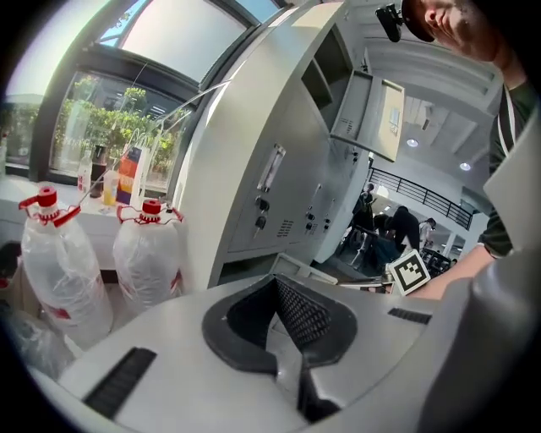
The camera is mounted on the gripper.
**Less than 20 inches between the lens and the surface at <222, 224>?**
yes

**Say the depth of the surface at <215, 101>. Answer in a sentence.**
The distance from the camera to the surface at <215, 101> comes out to 18.6 inches.

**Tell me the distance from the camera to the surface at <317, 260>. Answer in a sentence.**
The z-distance from the camera to the surface at <317, 260> is 39.0 inches.

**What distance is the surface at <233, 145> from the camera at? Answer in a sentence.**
The camera sees the surface at <233, 145> at a depth of 10.6 inches.

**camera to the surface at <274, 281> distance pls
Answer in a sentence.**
Seen from the camera, the surface at <274, 281> lies at a depth of 3.8 inches.

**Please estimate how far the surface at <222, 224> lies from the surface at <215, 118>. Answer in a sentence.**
The surface at <222, 224> and the surface at <215, 118> sit about 16.5 inches from each other.

